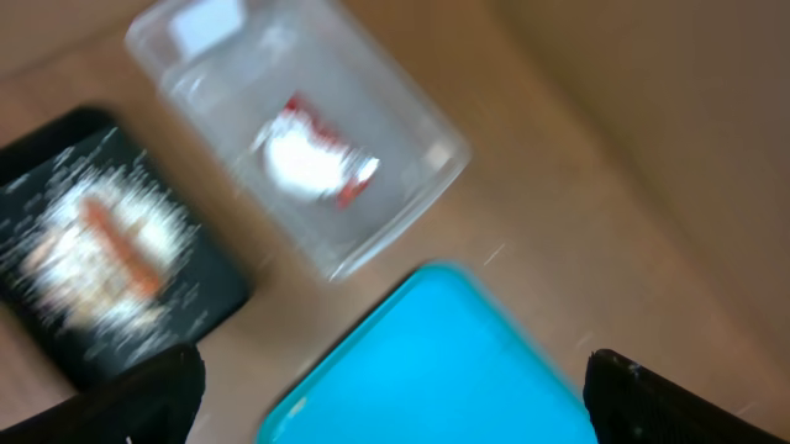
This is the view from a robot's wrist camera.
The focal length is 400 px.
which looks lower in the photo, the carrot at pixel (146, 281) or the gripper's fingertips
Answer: The gripper's fingertips.
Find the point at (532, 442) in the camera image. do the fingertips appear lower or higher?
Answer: Higher.
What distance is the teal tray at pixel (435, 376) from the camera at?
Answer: Roughly 0.469 m.
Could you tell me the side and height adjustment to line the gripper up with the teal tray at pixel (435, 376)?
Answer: 0.045 m to the right / 0.296 m down.
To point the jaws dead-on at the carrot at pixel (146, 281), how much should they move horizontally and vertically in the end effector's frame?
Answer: 0.259 m to the left / 0.164 m down.
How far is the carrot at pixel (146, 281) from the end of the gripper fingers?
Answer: Roughly 0.410 m.
